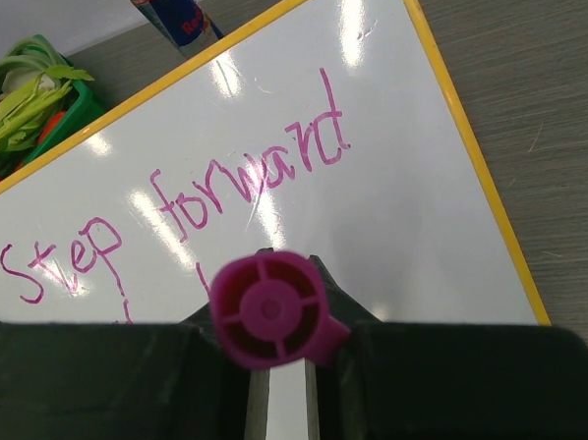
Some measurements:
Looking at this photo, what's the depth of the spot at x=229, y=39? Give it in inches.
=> 8.0
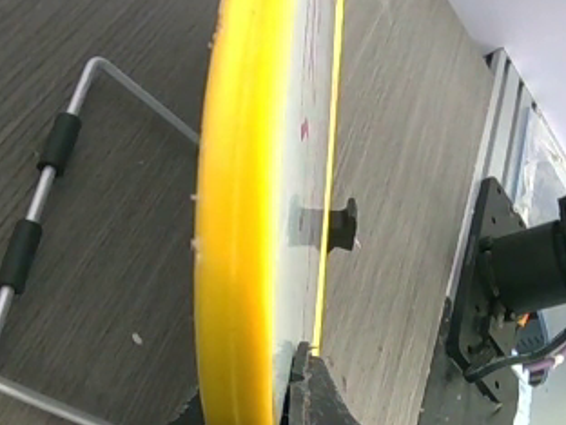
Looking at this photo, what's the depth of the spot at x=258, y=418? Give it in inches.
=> 3.2
